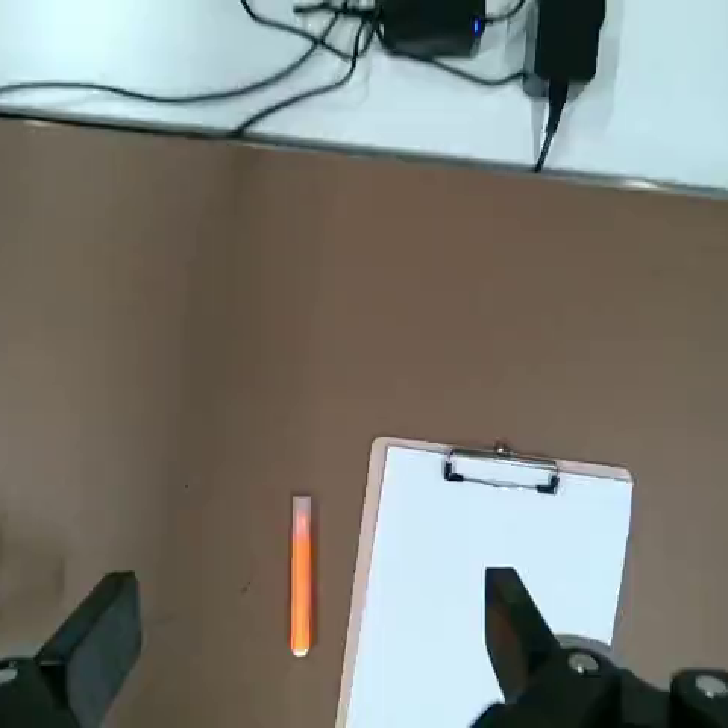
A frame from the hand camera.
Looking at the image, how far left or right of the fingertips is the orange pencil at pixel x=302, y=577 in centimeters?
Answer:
left 3.2 cm
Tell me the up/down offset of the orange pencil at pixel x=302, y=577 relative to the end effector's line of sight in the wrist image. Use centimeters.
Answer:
down 16.3 cm
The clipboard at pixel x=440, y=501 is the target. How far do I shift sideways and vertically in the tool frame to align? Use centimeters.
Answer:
right 8.5 cm, down 10.0 cm
